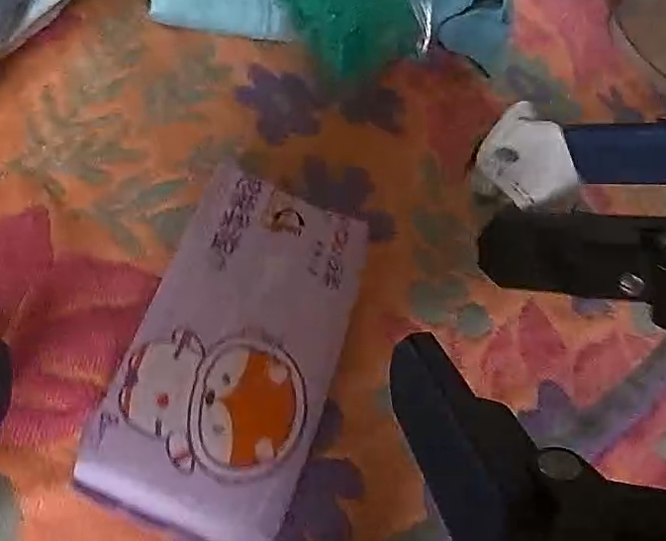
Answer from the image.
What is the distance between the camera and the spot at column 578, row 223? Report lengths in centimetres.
Estimated at 12.6 centimeters.
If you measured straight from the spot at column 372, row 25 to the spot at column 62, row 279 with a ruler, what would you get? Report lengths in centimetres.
About 11.5 centimeters.
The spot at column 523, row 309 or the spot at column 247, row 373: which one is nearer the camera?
The spot at column 247, row 373, by the look of it.
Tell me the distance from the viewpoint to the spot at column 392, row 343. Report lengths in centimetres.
15.1 centimeters from the camera.
